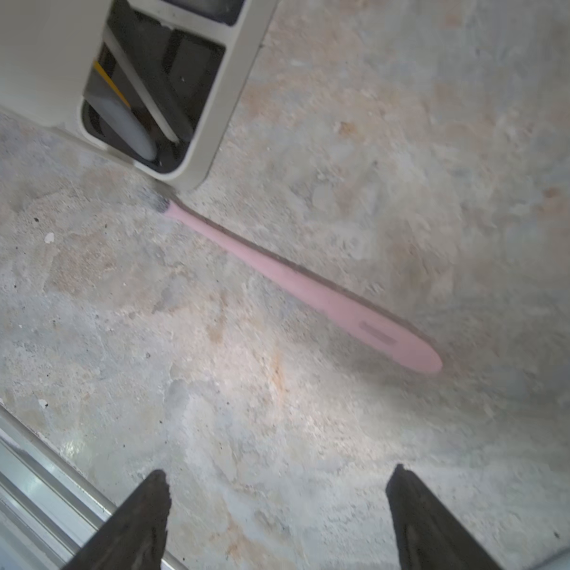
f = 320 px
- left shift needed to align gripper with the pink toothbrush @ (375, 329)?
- No.
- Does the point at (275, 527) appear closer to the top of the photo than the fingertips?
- No.
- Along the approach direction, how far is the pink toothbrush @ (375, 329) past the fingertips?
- About 3.1 inches.
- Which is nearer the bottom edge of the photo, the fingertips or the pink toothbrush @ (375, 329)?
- The fingertips.
